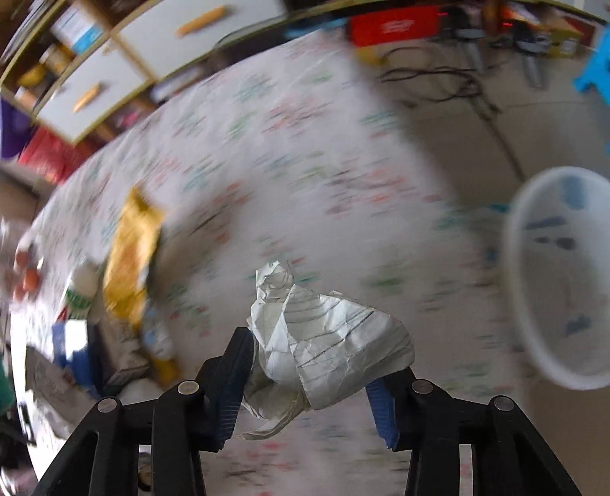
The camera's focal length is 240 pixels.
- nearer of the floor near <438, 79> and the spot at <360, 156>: the spot at <360, 156>
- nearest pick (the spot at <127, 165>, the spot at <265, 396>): the spot at <265, 396>
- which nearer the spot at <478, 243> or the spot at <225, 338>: the spot at <478, 243>
